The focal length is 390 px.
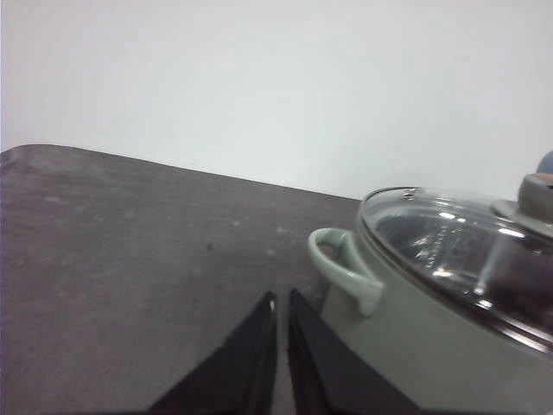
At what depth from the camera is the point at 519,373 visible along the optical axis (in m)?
0.185

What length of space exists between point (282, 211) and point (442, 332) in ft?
1.466

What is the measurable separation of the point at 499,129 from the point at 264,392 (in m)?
0.795

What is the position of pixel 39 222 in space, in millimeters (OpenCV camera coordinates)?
(-285, 18, 452)

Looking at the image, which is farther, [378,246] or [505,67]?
[505,67]

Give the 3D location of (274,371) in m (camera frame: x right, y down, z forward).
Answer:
(-0.004, 0.046, 0.111)

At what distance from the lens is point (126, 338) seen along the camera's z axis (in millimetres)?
320

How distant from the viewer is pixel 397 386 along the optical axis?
229 mm

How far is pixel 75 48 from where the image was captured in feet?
2.085

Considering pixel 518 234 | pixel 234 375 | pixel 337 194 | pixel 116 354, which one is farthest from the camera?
pixel 337 194

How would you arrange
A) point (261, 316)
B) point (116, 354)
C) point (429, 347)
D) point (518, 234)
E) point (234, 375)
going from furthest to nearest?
point (116, 354) → point (518, 234) → point (429, 347) → point (261, 316) → point (234, 375)

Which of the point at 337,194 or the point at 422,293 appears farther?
the point at 337,194

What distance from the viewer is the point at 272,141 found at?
725 mm

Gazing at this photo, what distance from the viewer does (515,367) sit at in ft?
0.609

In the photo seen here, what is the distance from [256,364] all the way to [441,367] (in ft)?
0.522

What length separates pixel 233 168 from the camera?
0.740 meters

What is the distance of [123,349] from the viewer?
0.309 meters

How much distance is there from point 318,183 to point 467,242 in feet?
1.383

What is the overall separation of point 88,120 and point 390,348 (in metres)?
0.650

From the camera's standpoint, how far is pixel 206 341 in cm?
33.5

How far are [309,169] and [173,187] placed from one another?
26.0cm

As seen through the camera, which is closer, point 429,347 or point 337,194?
point 429,347

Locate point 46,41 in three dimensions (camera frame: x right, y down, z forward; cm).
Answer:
(-38.5, -26.3, 62.8)
